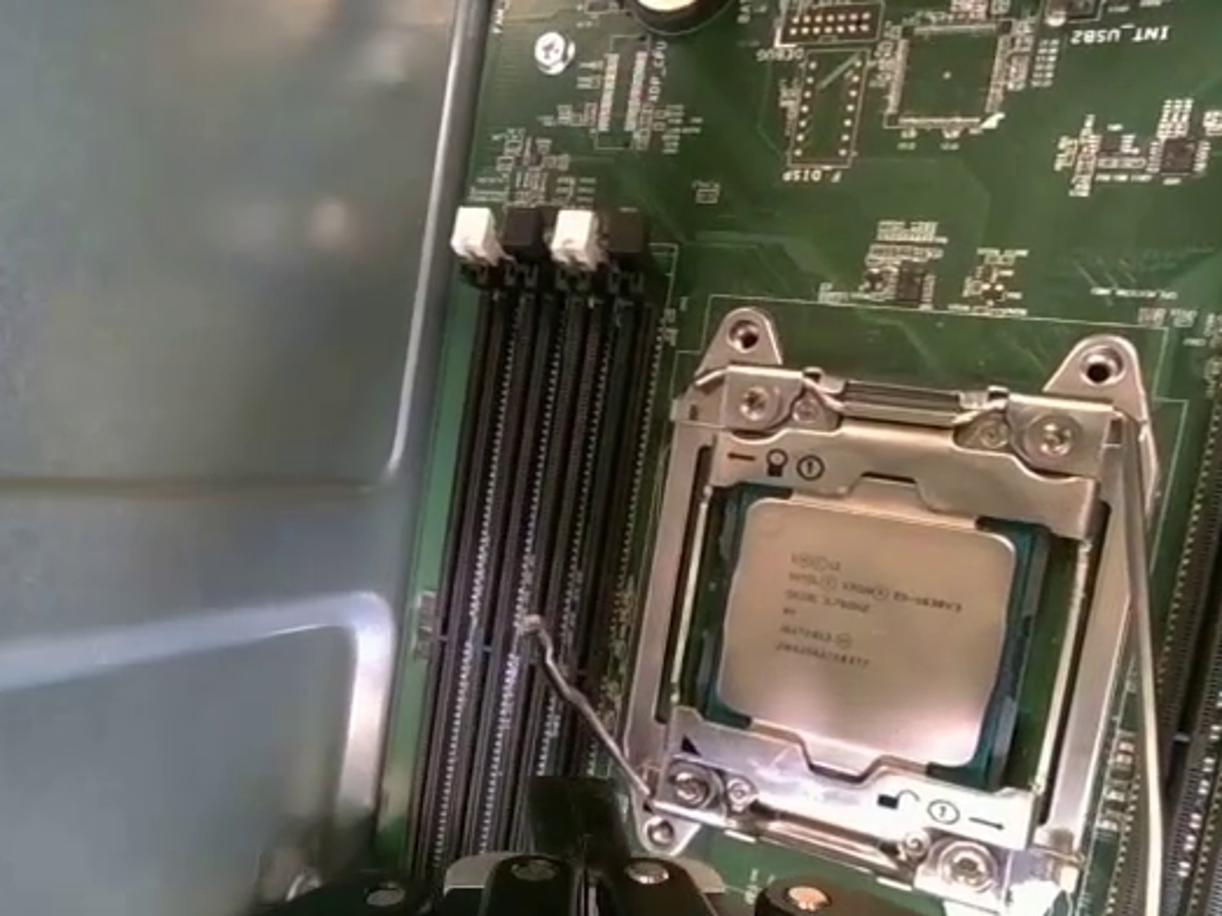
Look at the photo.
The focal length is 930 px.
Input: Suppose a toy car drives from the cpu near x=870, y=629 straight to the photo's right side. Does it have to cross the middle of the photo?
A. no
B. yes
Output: A. no
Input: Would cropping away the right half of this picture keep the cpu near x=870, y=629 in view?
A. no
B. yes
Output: A. no
